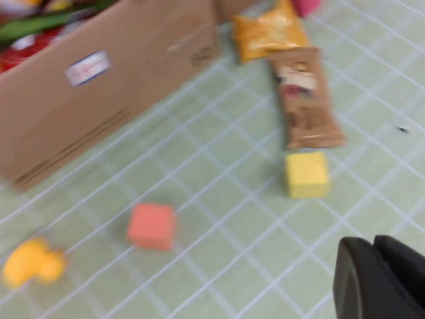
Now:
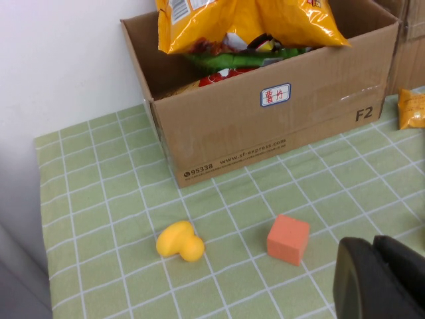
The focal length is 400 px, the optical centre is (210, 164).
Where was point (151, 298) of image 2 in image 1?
out of view
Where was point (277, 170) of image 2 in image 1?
[129, 142]
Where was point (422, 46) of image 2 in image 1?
out of view
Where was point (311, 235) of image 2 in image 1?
[177, 210]
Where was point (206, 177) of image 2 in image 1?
[48, 173]
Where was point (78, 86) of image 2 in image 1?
out of view
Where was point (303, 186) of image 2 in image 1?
[159, 155]
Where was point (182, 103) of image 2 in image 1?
out of view
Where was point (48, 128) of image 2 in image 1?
out of view
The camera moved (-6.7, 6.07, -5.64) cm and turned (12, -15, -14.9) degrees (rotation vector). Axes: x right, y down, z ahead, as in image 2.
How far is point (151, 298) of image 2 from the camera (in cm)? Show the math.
Match in image 1: out of view, so can't triangulate
Depth by eye ≈ 44.7 cm
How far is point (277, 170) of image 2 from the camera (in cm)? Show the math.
Match in image 1: (129, 142)
Lens distortion: small
With the camera's turn undone = (129, 142) rotated by (-12, 15, 14.9) degrees = (231, 219)
Shift in y = 219 - 170 = 49 px
Pixels from centre = 219 - 164 = 55 px
Depth = (focal length × move down - pixels from centre × move ahead) / shift = (400 × 6.07 - 55 × (-5.64)) / 49 = (2428 - (-310.2)) / 49 = 2738.2 / 49 = 55.9 cm
